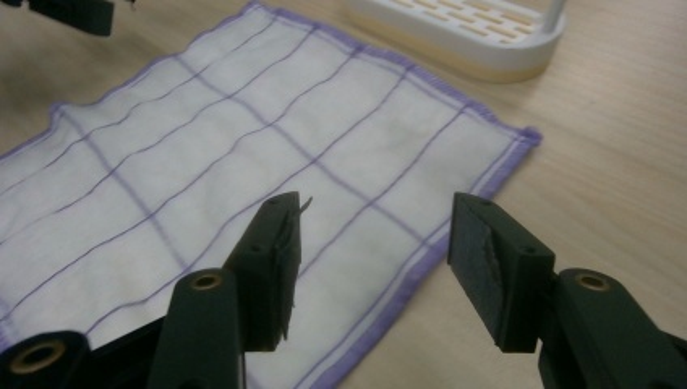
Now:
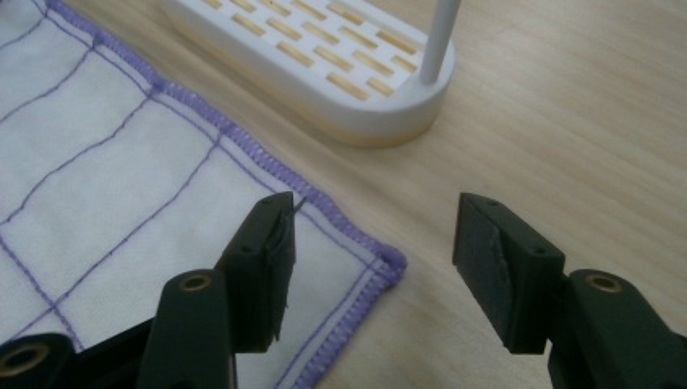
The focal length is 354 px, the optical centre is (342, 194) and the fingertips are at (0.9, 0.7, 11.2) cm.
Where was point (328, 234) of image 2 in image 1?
[483, 124]
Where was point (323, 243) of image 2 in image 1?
[481, 128]
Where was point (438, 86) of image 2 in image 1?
[557, 32]
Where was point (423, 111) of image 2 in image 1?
[544, 51]
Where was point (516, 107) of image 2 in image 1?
[608, 57]
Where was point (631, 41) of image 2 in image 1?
out of view
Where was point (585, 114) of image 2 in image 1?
[666, 59]
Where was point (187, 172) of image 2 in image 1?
[384, 94]
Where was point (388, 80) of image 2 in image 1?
[513, 40]
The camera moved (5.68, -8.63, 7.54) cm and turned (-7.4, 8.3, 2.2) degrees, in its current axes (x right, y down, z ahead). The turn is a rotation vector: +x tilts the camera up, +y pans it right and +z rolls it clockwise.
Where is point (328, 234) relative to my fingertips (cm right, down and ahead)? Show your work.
In image 1: (483, 124)
Lens distortion: small
Corrected for the turn = (483, 124) rotated by (7.4, -8.3, -2.2) degrees = (427, 75)
Parallax in y = 75 - 234 = -159 px
Pixels from centre = 75 - 194 = -119 px
Depth = (focal length * move down - pixels from centre * move ahead) / parallax = (354 * (-8.63) - (-119) * 7.54) / (-159) = (-3055.02 - (-897.26)) / (-159) = -2157.76 / (-159) = 13.6 cm
Right of the camera = (x - centre x) * depth / focal length = (328 - 342) * 13.6 / 354 = -0.5 cm
Down from the camera = (y - centre y) * depth / focal length = (234 - 194) * 13.6 / 354 = 1.5 cm
From the fingertips = (right, down, depth) - fingertips = (-0.5, 1.5, 13.6) - (0.9, 0.7, 11.2) = (-1.4, 0.8, 2.4) cm
Is that point where the fingertips would close? no
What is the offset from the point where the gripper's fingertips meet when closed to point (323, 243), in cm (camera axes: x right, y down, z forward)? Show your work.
In image 1: (481, 128)
Lens distortion: small
Corrected for the turn = (481, 128) rotated by (7.4, -8.3, -2.2) degrees = (425, 79)
Parallax in y = 79 - 243 = -164 px
Pixels from centre = 79 - 194 = -115 px
Depth = (focal length * move down - pixels from centre * move ahead) / parallax = (354 * (-8.63) - (-115) * 7.54) / (-164) = (-3055.02 - (-867.1)) / (-164) = -2187.92 / (-164) = 13.3 cm
Right of the camera = (x - centre x) * depth / focal length = (323 - 342) * 13.3 / 354 = -0.7 cm
Down from the camera = (y - centre y) * depth / focal length = (243 - 194) * 13.3 / 354 = 1.8 cm
From the fingertips = (right, down, depth) - fingertips = (-0.7, 1.8, 13.3) - (0.9, 0.7, 11.2) = (-1.6, 1.1, 2.1) cm
Is that point where the fingertips would close? no
